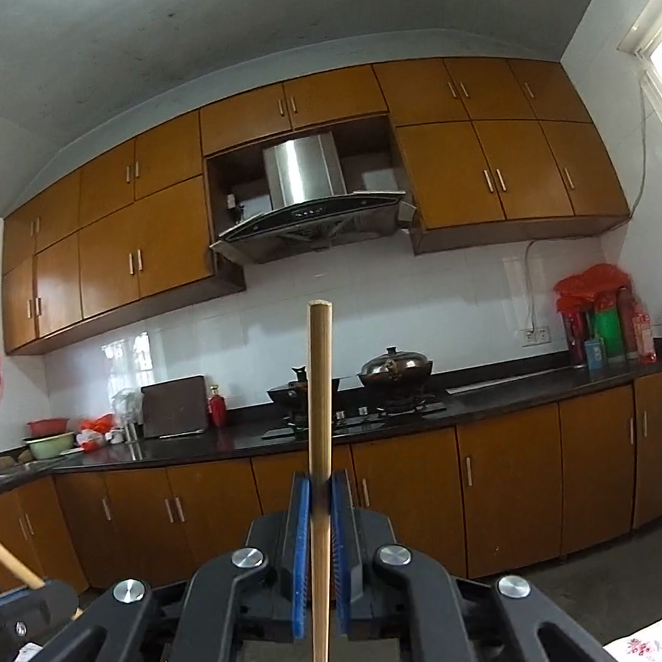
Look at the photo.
How long is the pot near (395, 370) in reality? Roughly is fine. -> about 29cm
Along the viewing direction, how far away is the steel range hood? Roughly is fine. -> about 146cm
